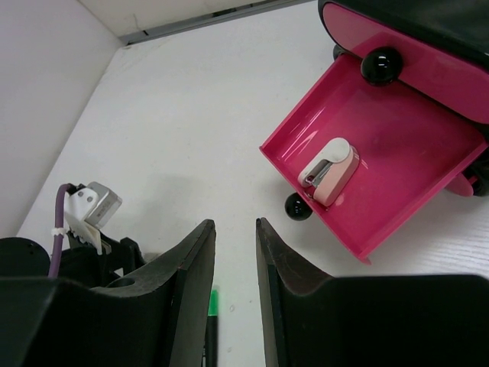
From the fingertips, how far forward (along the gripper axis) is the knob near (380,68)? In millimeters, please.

About 128mm along the axis.

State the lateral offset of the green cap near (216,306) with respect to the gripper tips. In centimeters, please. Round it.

Best guess: 3cm left.

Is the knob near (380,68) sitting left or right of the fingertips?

Pretty sure it's right.

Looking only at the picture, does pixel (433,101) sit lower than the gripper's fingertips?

No.

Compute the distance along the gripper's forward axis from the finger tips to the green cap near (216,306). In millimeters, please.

I'd say 48mm.

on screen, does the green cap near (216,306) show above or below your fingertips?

The green cap near (216,306) appears below the fingertips in the camera image.

